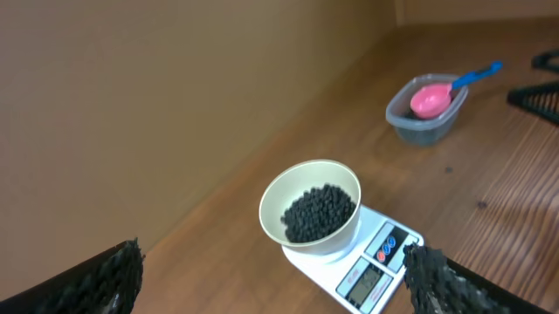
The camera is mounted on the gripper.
**Question:** Need depth of the white bowl @ (312, 209) from the camera. I need it in cm. Leave out the unit.
**Answer:** 47.4

**Question:** From where this photo was taken, how far away is the spot at (494, 123)? I need it in cm. Leave out the unit.
**Answer:** 54.0

**Question:** Does the white scale @ (367, 262) sit beyond the 100 cm mark from the camera? (yes/no)
**Answer:** No.

